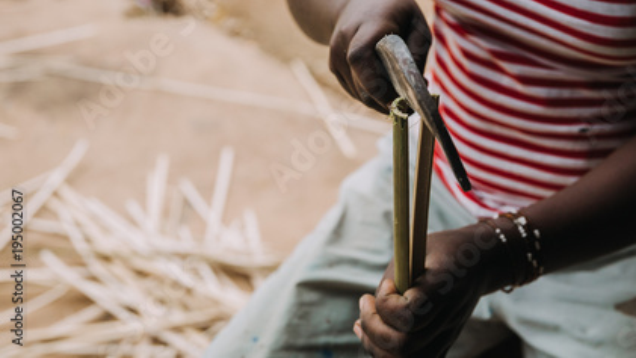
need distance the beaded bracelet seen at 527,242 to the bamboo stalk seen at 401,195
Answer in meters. Approx. 0.147 meters
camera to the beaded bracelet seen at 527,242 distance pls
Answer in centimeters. Approx. 100.3 centimeters
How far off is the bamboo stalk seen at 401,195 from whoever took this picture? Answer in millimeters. Approx. 923 millimeters
